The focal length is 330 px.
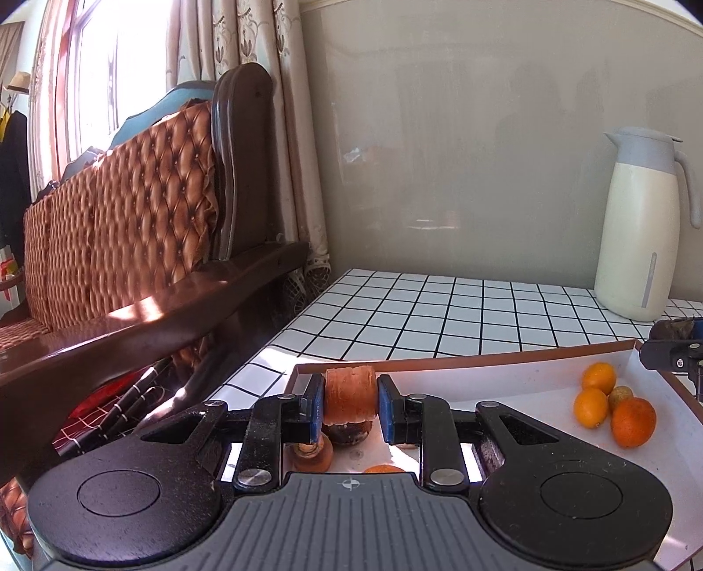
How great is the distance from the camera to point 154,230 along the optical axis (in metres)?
0.508

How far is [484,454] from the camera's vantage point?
78 mm

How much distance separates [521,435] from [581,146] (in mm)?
542

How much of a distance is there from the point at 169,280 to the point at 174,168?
7.72 inches

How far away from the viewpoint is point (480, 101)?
43.5cm

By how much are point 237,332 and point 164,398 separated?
6.98 inches

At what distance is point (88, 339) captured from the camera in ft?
0.752

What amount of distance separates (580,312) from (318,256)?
0.466 metres

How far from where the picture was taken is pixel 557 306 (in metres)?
0.409

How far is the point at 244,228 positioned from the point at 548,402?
473 millimetres

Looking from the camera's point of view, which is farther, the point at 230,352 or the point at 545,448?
the point at 230,352

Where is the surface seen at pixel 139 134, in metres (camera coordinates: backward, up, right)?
(-0.515, 0.355, -0.445)

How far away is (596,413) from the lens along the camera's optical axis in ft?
0.647

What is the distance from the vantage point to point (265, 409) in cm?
9.0

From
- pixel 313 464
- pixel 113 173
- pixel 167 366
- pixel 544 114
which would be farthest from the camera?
pixel 113 173

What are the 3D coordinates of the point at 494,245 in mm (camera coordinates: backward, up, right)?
(-524, 100, 246)

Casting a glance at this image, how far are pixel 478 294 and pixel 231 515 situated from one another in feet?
1.567

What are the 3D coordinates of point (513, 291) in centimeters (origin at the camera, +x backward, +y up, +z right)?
(-46.8, 1.8, 25.1)

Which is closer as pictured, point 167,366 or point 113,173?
point 167,366

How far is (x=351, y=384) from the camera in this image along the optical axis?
0.141 metres

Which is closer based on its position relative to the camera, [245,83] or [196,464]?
[196,464]

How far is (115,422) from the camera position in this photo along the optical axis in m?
0.379

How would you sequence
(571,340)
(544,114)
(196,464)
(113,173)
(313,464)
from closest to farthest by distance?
(196,464)
(313,464)
(571,340)
(544,114)
(113,173)
